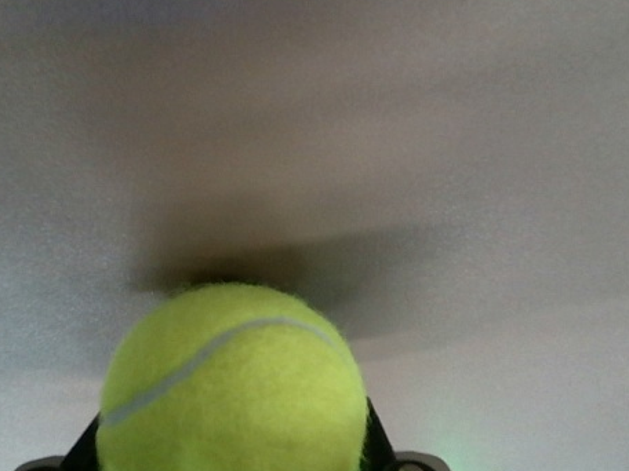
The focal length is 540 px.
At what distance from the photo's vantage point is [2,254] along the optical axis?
0.119 metres

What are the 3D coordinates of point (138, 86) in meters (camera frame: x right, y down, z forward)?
(-0.031, -0.026, 0.091)

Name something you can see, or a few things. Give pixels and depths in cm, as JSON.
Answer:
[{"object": "yellow tennis ball", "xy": [231, 416], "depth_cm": 10.1}]

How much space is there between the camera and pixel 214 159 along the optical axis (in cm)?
10.6

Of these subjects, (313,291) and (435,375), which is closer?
(313,291)

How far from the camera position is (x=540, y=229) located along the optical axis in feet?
0.442

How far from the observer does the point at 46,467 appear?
4.37 inches

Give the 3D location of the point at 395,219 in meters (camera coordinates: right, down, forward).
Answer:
(0.018, -0.004, 0.126)

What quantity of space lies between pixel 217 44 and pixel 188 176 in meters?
0.031

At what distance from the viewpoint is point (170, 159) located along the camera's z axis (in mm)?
104

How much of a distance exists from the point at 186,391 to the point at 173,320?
17 mm

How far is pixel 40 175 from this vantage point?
10.3cm

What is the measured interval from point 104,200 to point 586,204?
0.361 ft

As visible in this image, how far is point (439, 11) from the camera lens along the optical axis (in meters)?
0.088

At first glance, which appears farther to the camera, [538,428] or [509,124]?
[538,428]

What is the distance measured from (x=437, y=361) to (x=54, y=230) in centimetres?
12.7

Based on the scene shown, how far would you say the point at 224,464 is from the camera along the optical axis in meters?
0.098

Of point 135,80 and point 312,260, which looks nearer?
point 135,80
